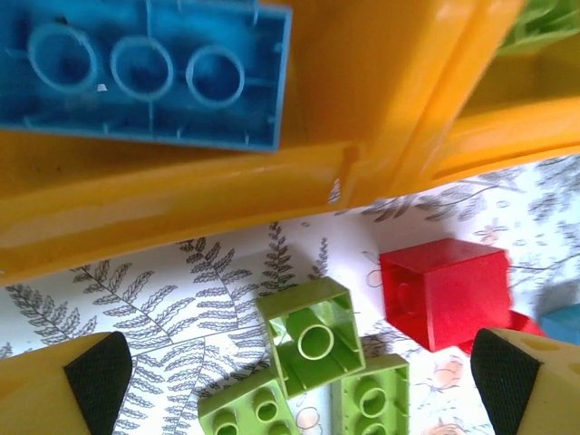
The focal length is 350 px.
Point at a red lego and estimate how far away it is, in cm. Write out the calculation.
Pixel: (446, 290)
Opposite edges: (385, 301), (508, 288)
Span in the image = √((508 − 385)² + (301 − 288)²) = 124 px
Physical span ≈ 4.7 cm
Depth = focal length × physical span ÷ span in the image = 350 × 4.7 ÷ 124 = 13.3 cm
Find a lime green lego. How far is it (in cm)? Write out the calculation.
Pixel: (309, 317)
Opposite edges: (296, 286), (328, 381)
Span in the image = √((328 − 296)² + (381 − 286)²) = 100 px
Physical span ≈ 3.6 cm
Depth = focal length × physical span ÷ span in the image = 350 × 3.6 ÷ 100 = 12.6 cm
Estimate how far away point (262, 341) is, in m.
0.142
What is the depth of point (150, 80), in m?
0.080
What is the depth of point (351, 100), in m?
0.098
